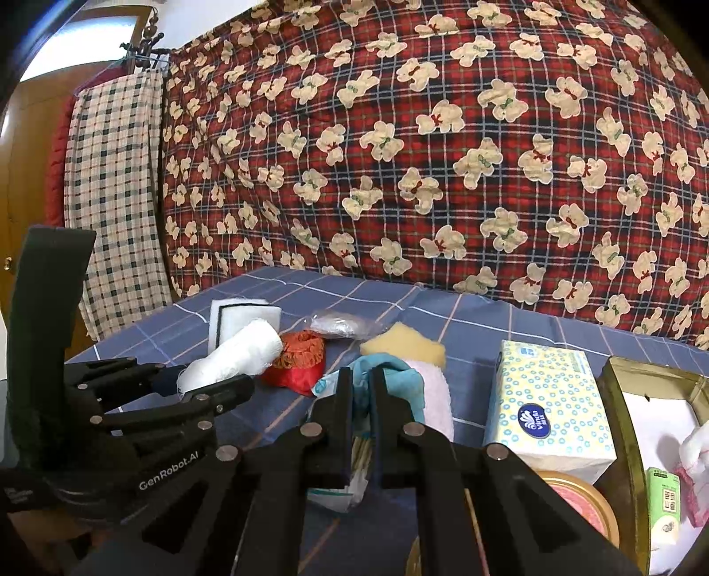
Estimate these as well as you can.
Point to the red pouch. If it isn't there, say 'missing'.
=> (299,361)
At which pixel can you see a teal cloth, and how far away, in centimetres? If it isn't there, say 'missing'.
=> (401,383), 11.5 cm
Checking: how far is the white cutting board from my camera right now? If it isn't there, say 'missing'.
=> missing
